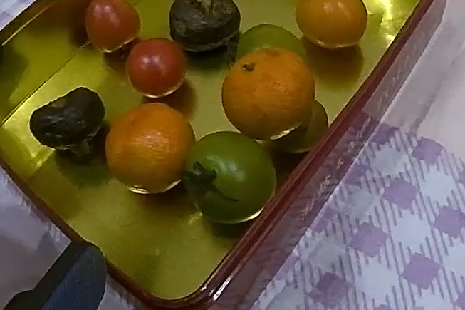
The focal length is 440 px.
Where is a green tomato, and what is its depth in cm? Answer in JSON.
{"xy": [229, 173], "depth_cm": 15.9}
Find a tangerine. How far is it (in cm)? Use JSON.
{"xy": [269, 86], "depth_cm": 16.5}
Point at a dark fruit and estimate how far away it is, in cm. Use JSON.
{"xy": [202, 16], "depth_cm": 23.0}
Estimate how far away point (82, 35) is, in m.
0.25
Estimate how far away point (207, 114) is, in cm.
21.7
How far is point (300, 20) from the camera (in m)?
0.23
